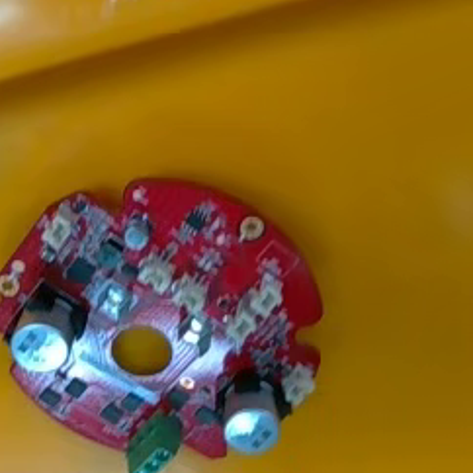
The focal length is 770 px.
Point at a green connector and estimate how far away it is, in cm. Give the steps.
Location: (157, 442)
Endpoints: (128, 470), (178, 420)
Size in the image = √((178 - 128)² + (470 - 420)²) = 71 px
Real size ≈ 2.1 cm
Distance from the camera = focal length · real size / size in the image = 770 · 2.1 / 71 = 22.8 cm
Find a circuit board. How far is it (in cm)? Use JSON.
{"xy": [221, 290], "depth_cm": 21.1}
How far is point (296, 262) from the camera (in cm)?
20.8
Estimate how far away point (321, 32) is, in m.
0.200
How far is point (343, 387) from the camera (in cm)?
24.0
